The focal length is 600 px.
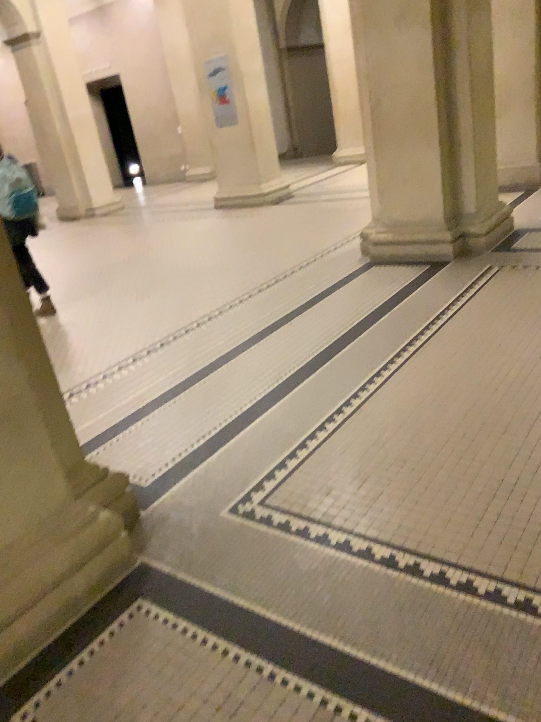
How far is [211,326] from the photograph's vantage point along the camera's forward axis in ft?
14.4

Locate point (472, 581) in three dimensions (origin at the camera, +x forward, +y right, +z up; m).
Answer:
(1.75, 0.58, -0.64)

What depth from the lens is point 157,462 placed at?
2.73m

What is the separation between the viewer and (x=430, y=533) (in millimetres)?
1982

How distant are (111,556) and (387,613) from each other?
35.9 inches

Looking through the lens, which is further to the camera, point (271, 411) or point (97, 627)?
point (271, 411)

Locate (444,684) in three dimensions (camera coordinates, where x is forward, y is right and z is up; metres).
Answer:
(1.48, 0.42, -0.78)

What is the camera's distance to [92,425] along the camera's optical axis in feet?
10.5

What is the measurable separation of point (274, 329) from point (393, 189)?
1.63 metres

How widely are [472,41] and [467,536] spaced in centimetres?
375

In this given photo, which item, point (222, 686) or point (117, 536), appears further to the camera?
point (117, 536)

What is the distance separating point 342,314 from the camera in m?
4.11

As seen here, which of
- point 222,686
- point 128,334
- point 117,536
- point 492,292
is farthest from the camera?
point 128,334

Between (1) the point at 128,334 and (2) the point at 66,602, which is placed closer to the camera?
(2) the point at 66,602

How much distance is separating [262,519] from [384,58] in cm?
362

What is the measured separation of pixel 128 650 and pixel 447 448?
138cm

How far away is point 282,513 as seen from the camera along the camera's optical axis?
221cm

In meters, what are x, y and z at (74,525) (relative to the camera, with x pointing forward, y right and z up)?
(1.96, -0.63, -0.53)

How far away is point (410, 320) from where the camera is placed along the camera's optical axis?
3.76 meters

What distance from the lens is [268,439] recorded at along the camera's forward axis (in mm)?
2739

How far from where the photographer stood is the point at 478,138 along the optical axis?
14.9 feet

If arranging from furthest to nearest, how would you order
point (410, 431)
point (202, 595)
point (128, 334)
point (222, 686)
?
point (128, 334) > point (410, 431) > point (202, 595) > point (222, 686)

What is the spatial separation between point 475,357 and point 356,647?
72.9 inches
